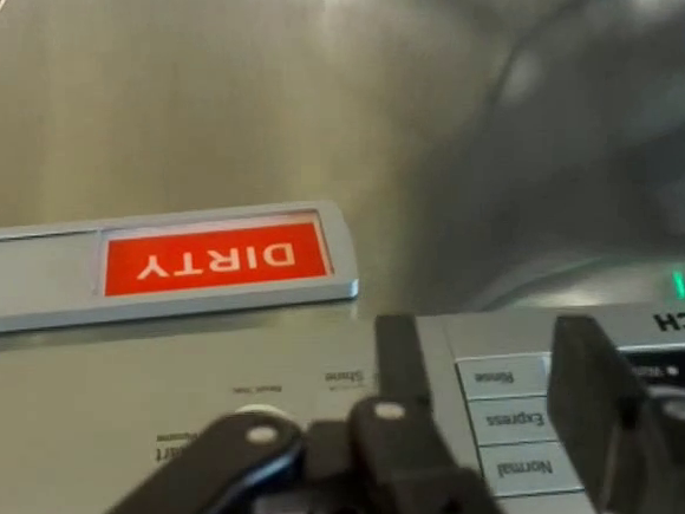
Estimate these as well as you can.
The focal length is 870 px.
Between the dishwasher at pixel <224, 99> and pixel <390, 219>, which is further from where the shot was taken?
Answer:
the dishwasher at pixel <224, 99>
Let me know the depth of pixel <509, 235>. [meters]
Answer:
~0.342 meters
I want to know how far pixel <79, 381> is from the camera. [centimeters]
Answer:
~25.1 centimeters
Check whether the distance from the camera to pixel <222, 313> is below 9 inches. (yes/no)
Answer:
no
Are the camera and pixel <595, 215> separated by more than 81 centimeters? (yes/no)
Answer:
no
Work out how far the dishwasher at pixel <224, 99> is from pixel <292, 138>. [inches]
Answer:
~2.0 inches
